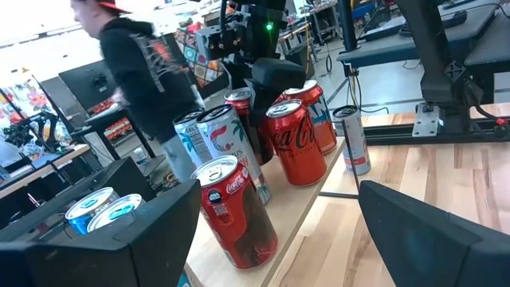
To approach the blue-and-silver can at x=80, y=214 from its side facing toward the gripper, should you come in from the left or right, in the camera's view? Return JSON.
=> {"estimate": "right"}
Suppose the robot is aiming for the blue-and-silver can at x=80, y=214 but is positioned above the red Coca-Cola can at x=289, y=120 by mistake. To fix this, should it move left or right? Return JSON.
=> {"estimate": "left"}
